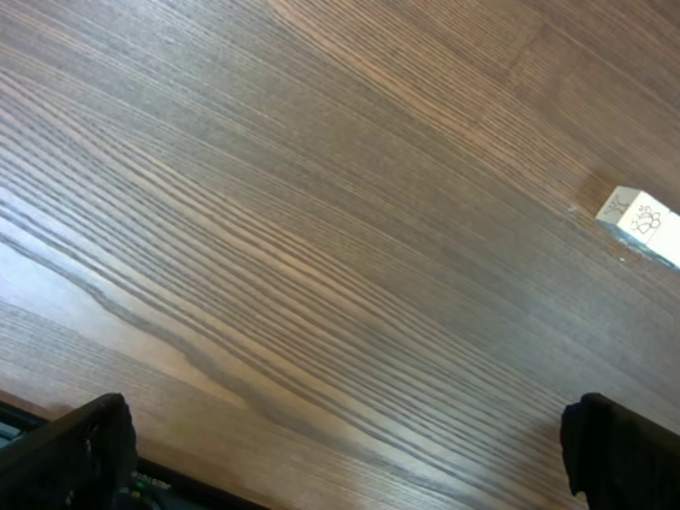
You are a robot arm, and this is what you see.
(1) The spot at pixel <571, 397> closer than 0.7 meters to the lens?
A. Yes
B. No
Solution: A.
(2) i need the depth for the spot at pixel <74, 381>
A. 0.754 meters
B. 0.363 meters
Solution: B.
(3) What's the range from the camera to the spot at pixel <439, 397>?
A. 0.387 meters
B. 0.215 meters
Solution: A.
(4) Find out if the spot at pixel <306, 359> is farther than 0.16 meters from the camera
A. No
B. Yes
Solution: B.
